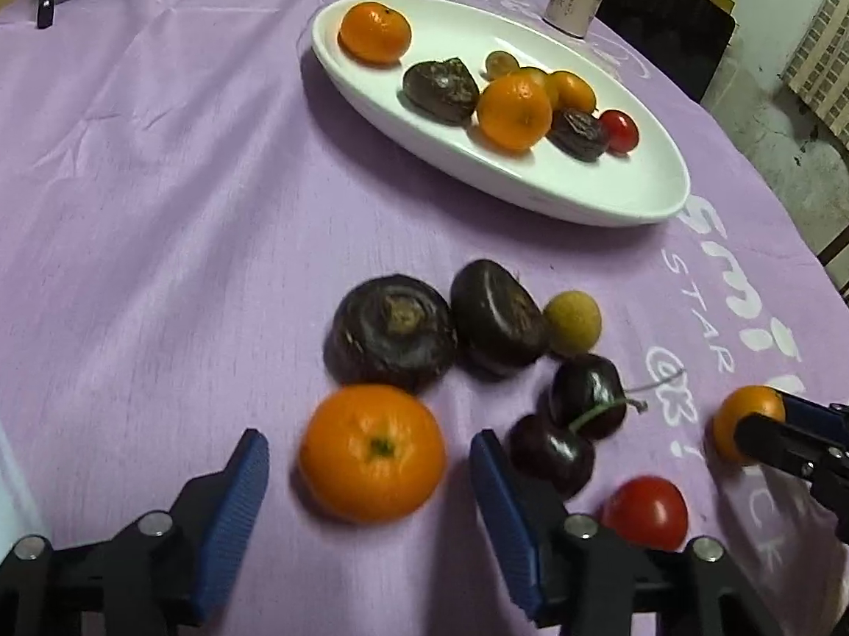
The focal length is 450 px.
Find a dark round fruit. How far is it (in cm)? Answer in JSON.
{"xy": [391, 329], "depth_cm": 13.3}
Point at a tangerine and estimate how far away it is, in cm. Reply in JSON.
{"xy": [370, 451], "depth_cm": 10.3}
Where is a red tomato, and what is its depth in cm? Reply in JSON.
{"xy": [648, 511], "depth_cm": 11.0}
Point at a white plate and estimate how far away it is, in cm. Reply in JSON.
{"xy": [644, 186], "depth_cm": 24.1}
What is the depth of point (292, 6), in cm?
30.6
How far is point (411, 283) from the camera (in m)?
0.14
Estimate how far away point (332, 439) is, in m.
0.10
